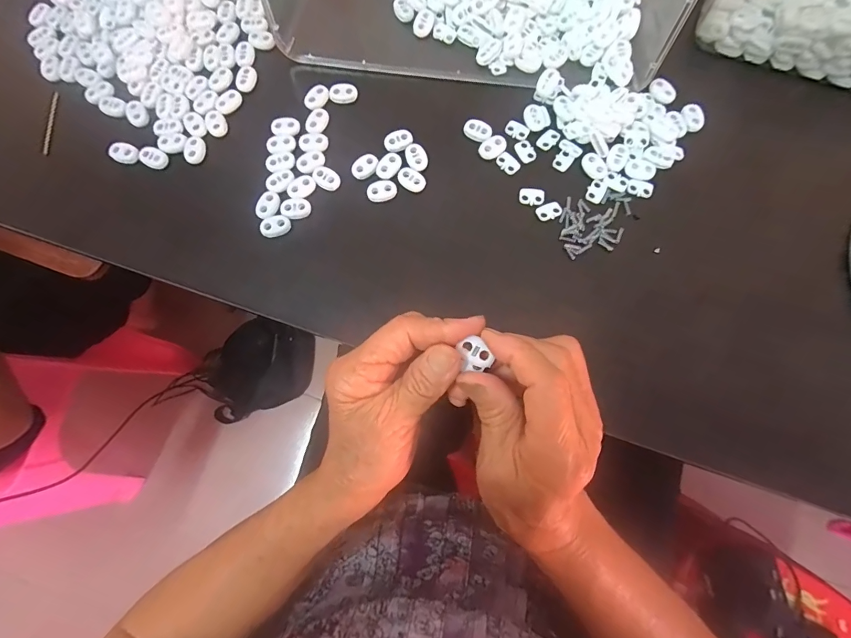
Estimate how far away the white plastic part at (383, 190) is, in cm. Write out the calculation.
Edge pixels: (366, 191), (397, 191)
Actual span ≈ 2.4 cm
Span in pixels = 397 - 366 = 31 px
Focal length ≈ 410 px
Distance from the camera = focal length * actual span / span in pixels = 410 * 2.4 / 31 = 31.7 cm
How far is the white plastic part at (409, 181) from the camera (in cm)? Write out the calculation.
Edge pixels: (398, 172), (424, 188)
Actual span ≈ 2.3 cm
Span in pixels = sqrt((424 - 398)^2 + (188 - 172)^2) = 31 px
Distance from the camera = focal length * actual span / span in pixels = 410 * 2.3 / 31 = 30.4 cm
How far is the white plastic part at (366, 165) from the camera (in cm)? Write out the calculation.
Edge pixels: (353, 175), (377, 157)
Actual span ≈ 2.3 cm
Span in pixels = sqrt((377 - 353)^2 + (175 - 157)^2) = 30 px
Distance from the camera = focal length * actual span / span in pixels = 410 * 2.3 / 30 = 31.4 cm
